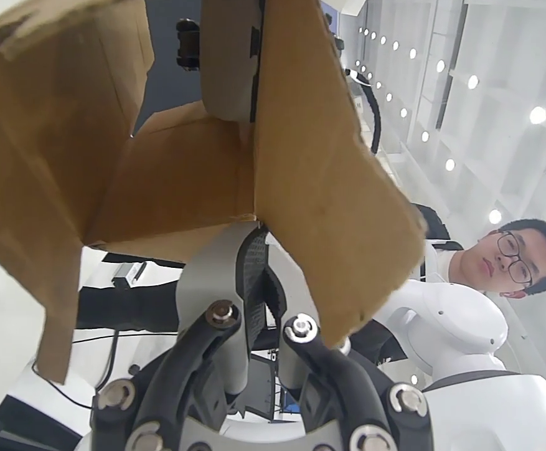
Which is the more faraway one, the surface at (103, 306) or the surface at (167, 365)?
the surface at (103, 306)
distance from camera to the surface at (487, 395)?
11.3 inches
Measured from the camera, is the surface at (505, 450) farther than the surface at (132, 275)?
no
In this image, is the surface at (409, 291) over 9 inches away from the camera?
yes
